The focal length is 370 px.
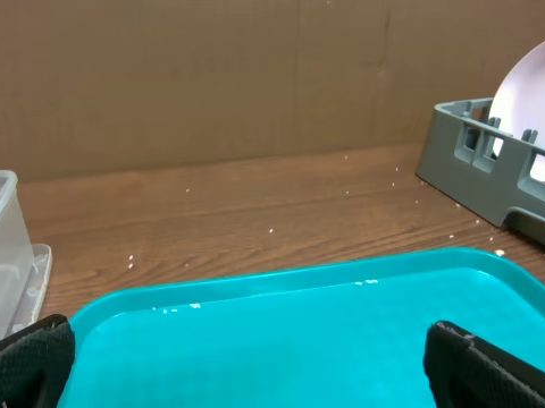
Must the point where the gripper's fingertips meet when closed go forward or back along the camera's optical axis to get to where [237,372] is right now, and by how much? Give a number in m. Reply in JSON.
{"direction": "forward", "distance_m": 0.178}

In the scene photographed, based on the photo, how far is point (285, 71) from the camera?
0.567 metres

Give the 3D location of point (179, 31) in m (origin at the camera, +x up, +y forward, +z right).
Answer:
(0.240, 0.504, -0.129)

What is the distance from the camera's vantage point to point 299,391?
10.26 inches

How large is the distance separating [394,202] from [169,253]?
29.8cm

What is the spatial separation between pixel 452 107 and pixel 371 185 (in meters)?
0.155

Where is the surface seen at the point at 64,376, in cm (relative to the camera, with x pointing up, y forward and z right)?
(-4.4, 8.9, -5.3)

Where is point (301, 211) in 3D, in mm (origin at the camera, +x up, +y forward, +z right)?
(-10, 480, 36)

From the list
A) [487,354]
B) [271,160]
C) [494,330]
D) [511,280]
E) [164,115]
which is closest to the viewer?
[487,354]

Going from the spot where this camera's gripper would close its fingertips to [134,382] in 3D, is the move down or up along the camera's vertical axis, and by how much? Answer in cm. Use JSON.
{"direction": "down", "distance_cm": 9.8}

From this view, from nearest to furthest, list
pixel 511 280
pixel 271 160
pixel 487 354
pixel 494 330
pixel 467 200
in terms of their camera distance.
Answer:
pixel 487 354 < pixel 494 330 < pixel 511 280 < pixel 467 200 < pixel 271 160

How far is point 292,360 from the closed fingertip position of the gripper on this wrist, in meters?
0.208

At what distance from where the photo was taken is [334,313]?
32.5 cm

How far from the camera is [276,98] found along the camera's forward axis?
0.584m

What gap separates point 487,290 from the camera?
0.352 metres

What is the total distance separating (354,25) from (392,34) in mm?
66

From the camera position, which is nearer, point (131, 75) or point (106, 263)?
point (106, 263)

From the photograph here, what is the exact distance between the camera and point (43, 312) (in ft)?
1.069

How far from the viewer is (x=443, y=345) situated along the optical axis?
91 millimetres

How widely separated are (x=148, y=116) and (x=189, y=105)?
0.064m

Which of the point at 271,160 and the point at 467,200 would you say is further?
the point at 271,160

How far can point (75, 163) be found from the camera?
0.561 m

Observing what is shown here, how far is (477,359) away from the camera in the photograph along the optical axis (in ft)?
0.253

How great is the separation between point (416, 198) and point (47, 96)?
21.01 inches

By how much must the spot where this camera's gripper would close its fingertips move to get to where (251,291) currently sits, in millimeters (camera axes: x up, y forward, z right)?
(-48, 248, -14)

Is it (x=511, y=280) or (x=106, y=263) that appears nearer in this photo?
(x=511, y=280)

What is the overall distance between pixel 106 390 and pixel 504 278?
14.24 inches
